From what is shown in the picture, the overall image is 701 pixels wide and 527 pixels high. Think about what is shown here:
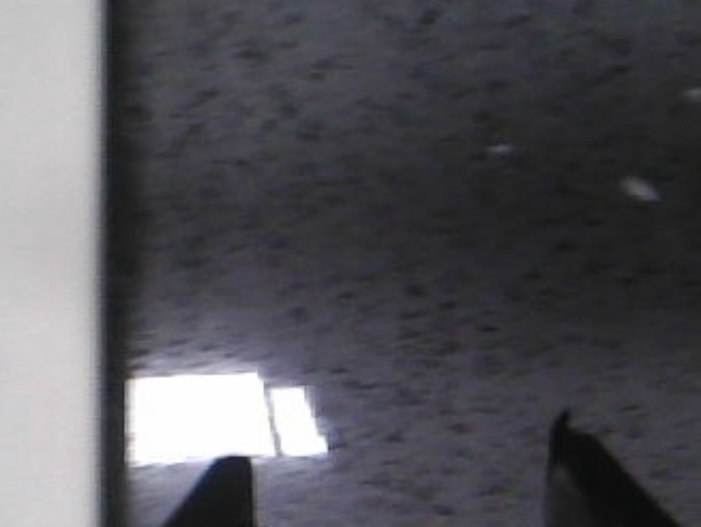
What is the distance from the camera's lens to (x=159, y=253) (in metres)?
0.221

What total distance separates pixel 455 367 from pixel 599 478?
12.4cm

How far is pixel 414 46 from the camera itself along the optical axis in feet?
0.709

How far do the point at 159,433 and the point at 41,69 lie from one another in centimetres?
7.9

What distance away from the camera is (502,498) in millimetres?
226

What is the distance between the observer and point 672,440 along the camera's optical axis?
225mm

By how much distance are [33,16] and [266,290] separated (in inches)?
2.85

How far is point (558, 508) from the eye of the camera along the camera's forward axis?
3.77 inches

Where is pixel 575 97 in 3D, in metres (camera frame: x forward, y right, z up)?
(0.217, 0.047, 0.035)

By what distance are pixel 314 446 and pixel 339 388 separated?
0.044 ft

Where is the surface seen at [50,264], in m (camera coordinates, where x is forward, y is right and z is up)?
(0.219, -0.061, 0.000)

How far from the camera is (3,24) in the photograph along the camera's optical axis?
8.44 inches

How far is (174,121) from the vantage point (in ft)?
0.715

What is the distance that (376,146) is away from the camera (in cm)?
21.8

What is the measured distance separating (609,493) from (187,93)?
0.145 m

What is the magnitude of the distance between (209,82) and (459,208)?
0.058 meters

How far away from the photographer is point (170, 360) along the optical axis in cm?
22.3

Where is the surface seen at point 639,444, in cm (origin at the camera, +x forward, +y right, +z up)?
(22.5, 6.2, -3.9)
